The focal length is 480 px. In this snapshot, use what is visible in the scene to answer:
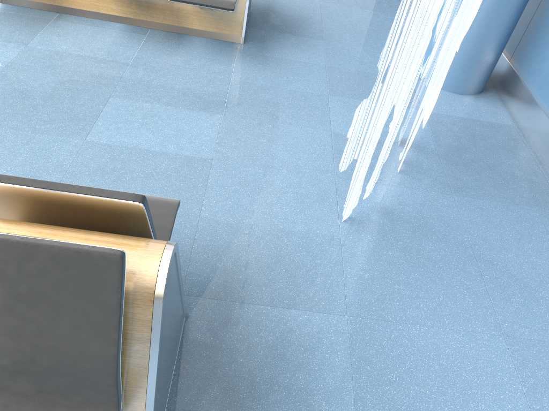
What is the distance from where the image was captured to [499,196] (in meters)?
2.98

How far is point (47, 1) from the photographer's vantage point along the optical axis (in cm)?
384

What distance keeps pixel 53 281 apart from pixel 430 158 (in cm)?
264

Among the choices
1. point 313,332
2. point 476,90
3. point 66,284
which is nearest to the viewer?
point 66,284

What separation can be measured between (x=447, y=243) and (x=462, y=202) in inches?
16.3

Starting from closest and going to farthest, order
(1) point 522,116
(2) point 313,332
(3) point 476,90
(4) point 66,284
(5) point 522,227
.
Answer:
(4) point 66,284, (2) point 313,332, (5) point 522,227, (1) point 522,116, (3) point 476,90

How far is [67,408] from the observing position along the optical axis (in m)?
1.25

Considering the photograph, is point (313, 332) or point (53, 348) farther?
point (313, 332)

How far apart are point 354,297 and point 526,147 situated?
6.93 feet

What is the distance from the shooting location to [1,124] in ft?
8.93

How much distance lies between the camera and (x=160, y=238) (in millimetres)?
1770

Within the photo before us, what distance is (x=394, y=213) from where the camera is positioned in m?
2.70

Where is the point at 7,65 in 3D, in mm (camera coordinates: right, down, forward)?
(-1786, -939, 3184)

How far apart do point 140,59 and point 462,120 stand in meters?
2.47

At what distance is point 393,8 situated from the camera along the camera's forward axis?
17.2 ft

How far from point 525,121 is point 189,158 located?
8.43 ft

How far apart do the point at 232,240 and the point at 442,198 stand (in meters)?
1.34

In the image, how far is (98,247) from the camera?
1.07 metres

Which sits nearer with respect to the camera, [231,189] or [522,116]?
[231,189]

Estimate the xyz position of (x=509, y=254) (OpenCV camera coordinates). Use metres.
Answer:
(1.28, 0.27, 2.59)

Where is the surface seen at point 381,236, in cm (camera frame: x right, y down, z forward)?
(57, 17, 254)

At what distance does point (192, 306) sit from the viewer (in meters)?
2.03

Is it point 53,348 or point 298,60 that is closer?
point 53,348
